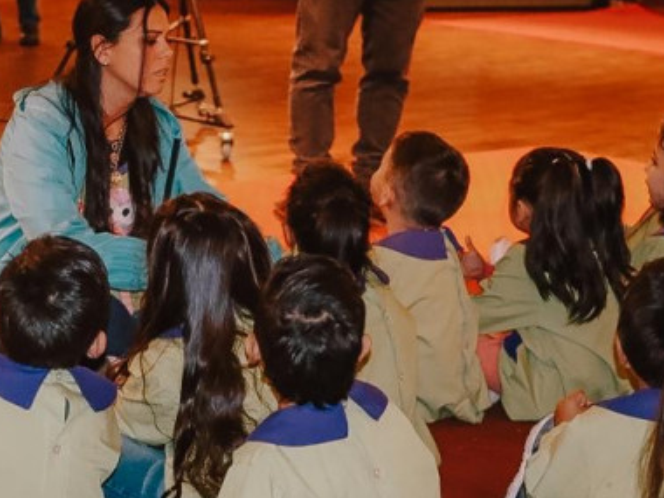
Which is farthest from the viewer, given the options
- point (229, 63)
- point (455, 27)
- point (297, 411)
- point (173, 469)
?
point (455, 27)

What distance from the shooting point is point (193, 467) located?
313cm

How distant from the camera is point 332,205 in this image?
3.69 metres

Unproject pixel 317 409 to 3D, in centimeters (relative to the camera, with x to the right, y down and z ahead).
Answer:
(-2, 22, 272)

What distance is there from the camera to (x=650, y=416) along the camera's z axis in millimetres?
3027

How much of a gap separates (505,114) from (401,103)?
223 centimetres

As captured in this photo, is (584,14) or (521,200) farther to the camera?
(584,14)

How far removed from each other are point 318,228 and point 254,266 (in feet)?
1.25

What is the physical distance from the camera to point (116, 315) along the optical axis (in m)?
3.75

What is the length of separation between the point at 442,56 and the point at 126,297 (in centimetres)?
667

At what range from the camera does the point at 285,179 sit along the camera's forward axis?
21.8 ft

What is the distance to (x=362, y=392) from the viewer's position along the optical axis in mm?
2813

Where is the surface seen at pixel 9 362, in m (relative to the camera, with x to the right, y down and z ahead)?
(-0.47, 0.17, 2.87)

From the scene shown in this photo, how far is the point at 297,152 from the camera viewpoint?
6.12 m

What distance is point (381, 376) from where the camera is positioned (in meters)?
3.64

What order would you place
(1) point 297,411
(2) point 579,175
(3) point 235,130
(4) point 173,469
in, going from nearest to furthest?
1. (1) point 297,411
2. (4) point 173,469
3. (2) point 579,175
4. (3) point 235,130

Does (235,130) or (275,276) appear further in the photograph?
(235,130)

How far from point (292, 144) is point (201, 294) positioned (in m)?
2.91

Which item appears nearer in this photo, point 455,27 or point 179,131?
point 179,131

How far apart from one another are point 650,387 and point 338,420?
0.62 meters

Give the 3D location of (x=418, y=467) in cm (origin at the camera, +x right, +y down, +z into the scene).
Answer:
(12, 31, 279)

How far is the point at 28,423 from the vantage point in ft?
9.33

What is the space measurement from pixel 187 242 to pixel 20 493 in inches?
24.5
